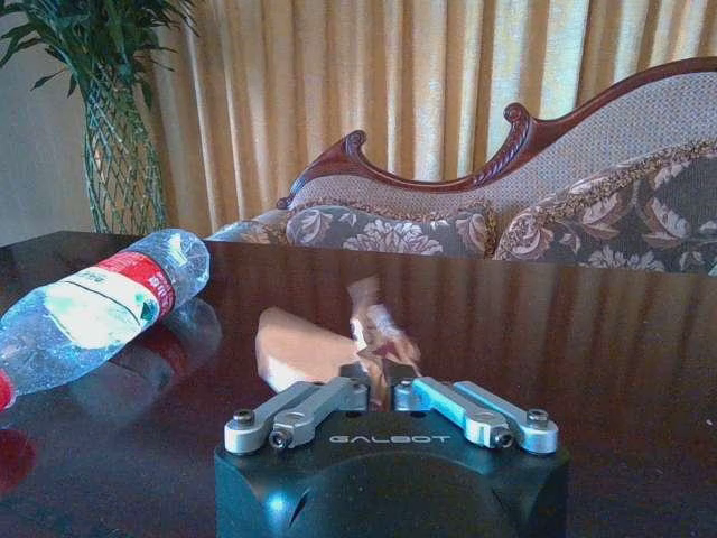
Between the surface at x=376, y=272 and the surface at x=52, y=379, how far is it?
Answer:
11.1 in.
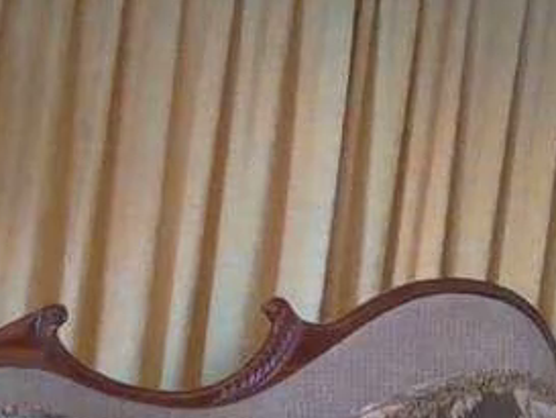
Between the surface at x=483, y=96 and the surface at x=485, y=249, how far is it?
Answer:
20.2 in.
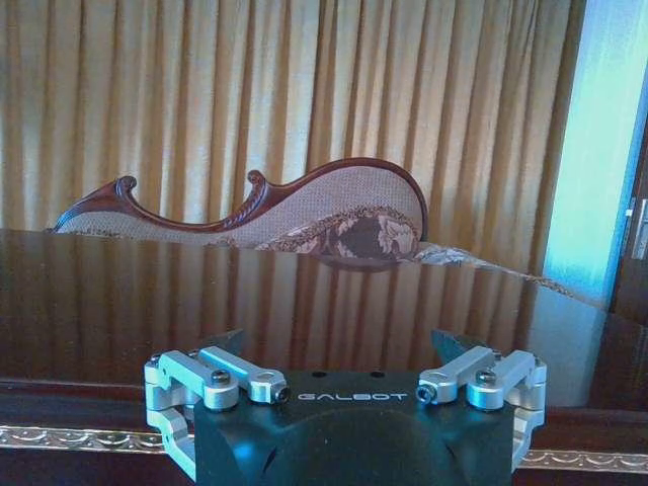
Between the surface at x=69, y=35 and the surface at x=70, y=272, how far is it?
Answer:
90.2 in.
